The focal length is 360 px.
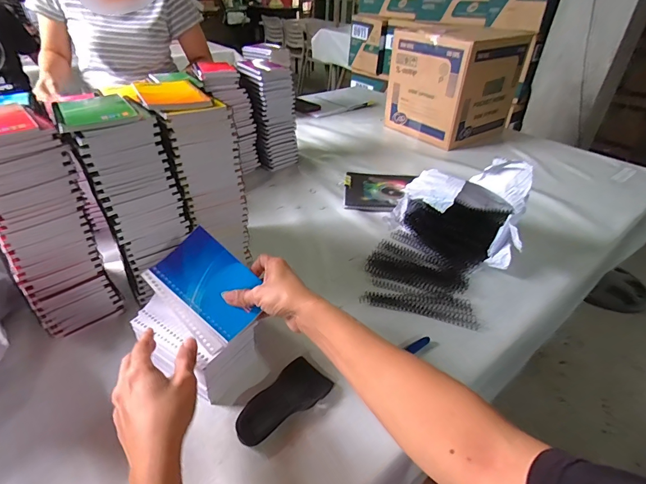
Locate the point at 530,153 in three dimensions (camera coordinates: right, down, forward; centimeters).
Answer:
(58.1, -24.9, 102.0)

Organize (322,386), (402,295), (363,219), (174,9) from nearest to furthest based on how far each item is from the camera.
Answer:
1. (322,386)
2. (402,295)
3. (363,219)
4. (174,9)

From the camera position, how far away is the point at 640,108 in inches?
61.58

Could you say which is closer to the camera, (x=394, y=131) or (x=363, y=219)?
(x=363, y=219)

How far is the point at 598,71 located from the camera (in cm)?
120.3

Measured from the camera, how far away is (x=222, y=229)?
57.6 cm

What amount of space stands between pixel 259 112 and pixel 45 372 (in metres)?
0.649

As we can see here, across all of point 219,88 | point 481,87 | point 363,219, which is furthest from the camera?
point 481,87

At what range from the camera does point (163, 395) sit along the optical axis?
299mm

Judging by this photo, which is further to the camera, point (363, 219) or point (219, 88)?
point (219, 88)

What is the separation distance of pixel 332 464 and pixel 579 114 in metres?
1.528

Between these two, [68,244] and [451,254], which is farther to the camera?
[451,254]

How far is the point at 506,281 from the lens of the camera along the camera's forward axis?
23.27 inches

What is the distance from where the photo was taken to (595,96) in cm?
124.8

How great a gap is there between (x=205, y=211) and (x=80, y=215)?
15.5cm

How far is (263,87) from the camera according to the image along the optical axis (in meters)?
0.825

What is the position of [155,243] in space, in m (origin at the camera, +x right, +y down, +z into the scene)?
(-0.234, 0.003, 0.508)

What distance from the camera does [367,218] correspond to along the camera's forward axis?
2.415ft

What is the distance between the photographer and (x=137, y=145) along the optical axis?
0.437m

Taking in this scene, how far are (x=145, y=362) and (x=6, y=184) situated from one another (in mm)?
260

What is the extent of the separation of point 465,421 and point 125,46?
1.226 m

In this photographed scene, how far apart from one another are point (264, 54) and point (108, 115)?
0.794 m

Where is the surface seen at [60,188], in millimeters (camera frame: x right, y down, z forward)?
(-310, -63, 431)
